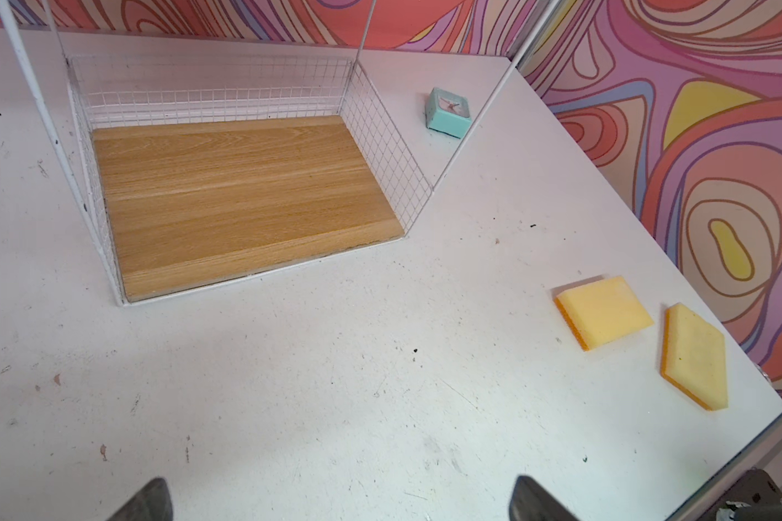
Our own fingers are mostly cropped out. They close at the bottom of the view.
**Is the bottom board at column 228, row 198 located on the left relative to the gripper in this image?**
yes

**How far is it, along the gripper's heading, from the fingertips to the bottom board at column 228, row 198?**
Approximately 0.321 metres.

